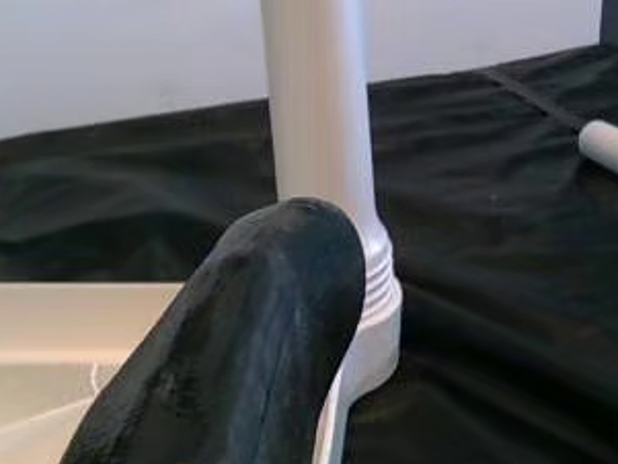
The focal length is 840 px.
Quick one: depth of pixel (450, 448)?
31.6cm.

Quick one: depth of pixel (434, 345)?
36.6cm.

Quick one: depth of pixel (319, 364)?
7.9cm.

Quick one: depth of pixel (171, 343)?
7.0cm.

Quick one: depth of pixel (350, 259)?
9.7cm.

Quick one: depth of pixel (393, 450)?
31.8cm.

